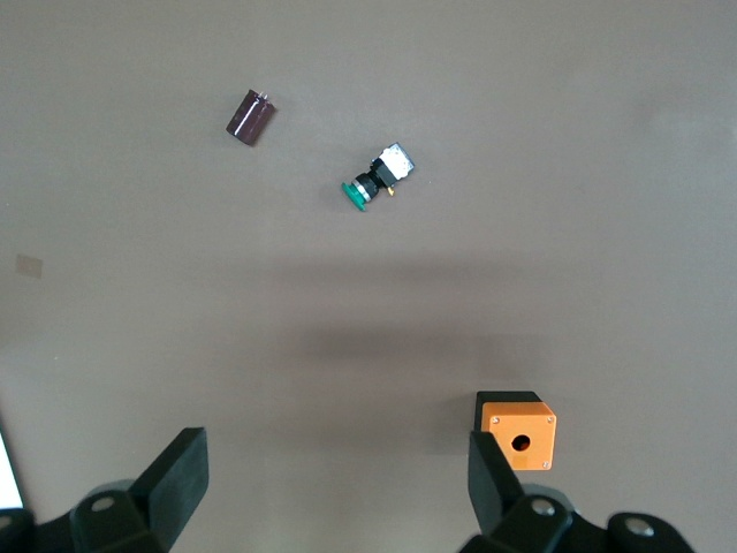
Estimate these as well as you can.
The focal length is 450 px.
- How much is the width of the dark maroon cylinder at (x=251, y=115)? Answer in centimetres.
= 3.4
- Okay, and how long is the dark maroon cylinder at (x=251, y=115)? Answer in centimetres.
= 5.4
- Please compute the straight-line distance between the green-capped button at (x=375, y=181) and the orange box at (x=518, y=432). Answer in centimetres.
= 33.0
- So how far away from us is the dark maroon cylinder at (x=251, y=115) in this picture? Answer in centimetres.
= 47.3
